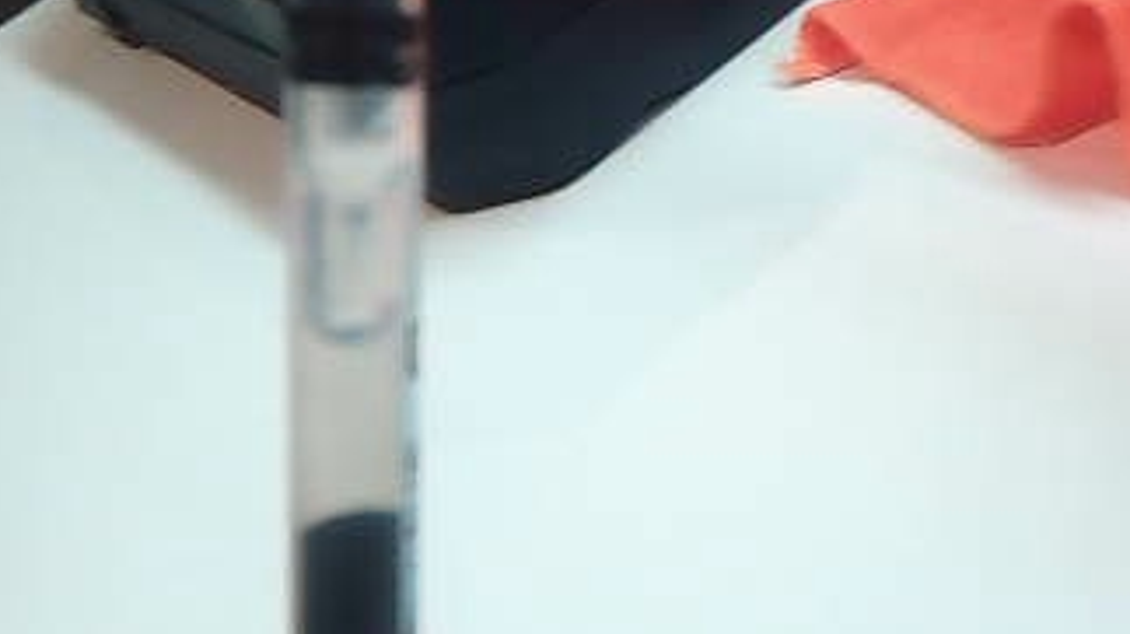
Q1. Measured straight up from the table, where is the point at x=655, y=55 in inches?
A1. It's 0.8 in up.

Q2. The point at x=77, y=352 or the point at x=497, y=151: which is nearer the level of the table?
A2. The point at x=77, y=352 is lower.

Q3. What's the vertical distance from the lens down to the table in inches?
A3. It's 9.3 in up.

